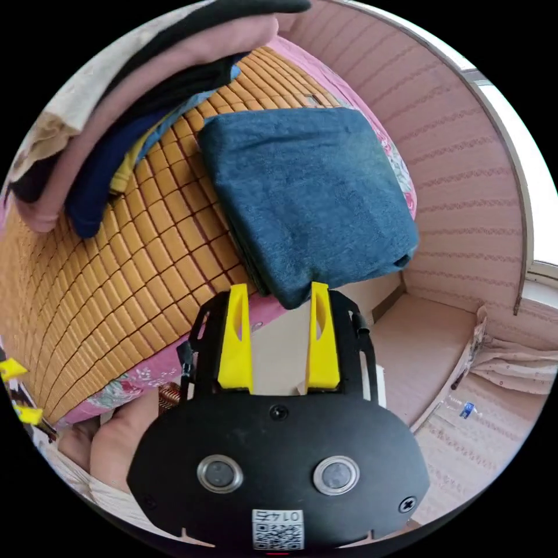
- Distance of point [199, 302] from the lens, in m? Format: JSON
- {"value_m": 0.144}
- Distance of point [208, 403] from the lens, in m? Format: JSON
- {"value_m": 0.045}
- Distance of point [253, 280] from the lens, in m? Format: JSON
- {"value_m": 0.151}
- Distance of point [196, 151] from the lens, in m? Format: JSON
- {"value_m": 0.122}
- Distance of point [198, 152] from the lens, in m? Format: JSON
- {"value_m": 0.124}
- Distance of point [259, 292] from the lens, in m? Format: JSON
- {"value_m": 0.153}
